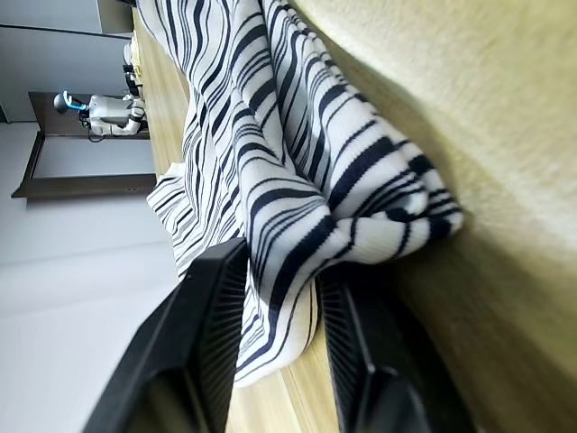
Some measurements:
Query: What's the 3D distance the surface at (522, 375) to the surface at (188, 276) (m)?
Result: 0.075 m
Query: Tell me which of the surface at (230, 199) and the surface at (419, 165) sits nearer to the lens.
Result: the surface at (419, 165)
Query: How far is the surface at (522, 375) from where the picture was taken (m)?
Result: 0.052 m
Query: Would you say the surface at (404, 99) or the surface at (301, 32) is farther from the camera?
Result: the surface at (301, 32)
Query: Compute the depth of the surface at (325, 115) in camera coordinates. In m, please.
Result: 0.079 m
